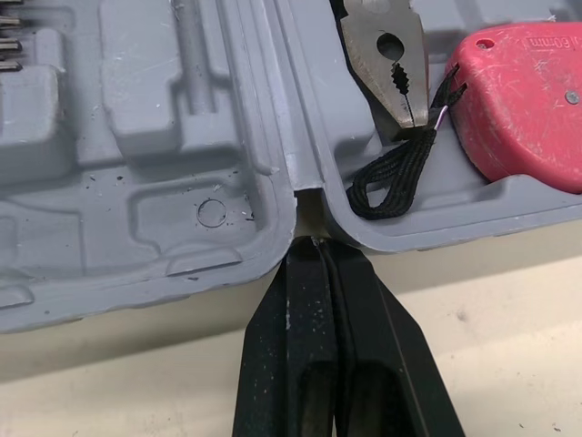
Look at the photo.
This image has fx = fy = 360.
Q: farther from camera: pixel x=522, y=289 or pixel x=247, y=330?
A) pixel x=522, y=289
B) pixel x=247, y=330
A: A
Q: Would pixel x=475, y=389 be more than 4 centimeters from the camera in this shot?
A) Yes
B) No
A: A
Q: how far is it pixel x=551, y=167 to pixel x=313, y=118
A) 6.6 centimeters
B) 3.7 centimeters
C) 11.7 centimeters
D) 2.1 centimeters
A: A
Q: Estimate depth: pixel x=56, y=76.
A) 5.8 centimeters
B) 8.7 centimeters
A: B
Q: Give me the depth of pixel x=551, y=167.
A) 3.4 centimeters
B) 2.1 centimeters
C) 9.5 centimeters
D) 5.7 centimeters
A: C
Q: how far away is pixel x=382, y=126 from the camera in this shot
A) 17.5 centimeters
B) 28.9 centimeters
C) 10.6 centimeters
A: C
